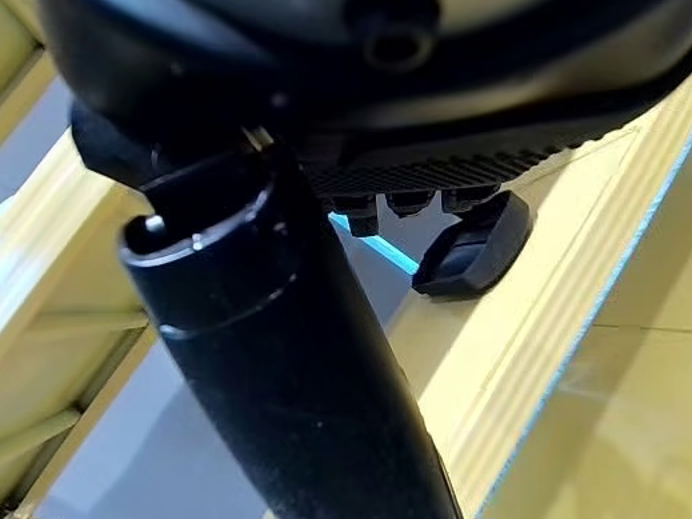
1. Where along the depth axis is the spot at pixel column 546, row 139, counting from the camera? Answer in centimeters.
About 6cm.
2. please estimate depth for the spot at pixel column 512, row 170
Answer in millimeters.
Somewhere near 74mm.
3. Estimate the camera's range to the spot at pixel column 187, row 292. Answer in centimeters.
It's roughly 6cm from the lens.
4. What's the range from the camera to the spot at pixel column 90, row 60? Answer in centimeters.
The spot at pixel column 90, row 60 sits about 6cm away.
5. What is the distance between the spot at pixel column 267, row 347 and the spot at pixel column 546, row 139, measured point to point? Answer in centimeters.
The distance is about 5cm.
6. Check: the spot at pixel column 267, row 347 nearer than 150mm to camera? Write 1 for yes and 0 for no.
1
